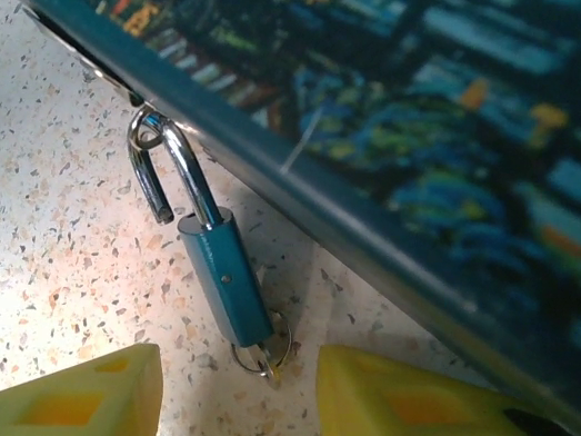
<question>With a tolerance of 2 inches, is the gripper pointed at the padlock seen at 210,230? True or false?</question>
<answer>true</answer>
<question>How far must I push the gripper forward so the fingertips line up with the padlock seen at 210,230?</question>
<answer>Roughly 0.2 inches ahead of the tips.</answer>
